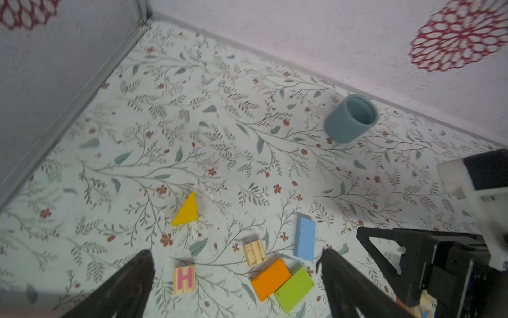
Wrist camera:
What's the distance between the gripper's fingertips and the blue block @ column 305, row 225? Approx. 10.0 in
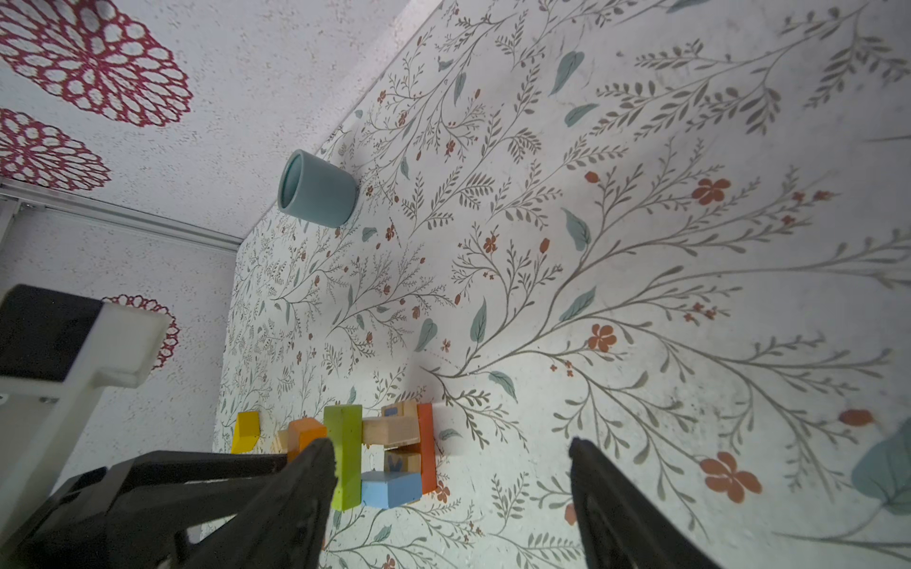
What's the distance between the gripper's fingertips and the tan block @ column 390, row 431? Approx. 5.2 in
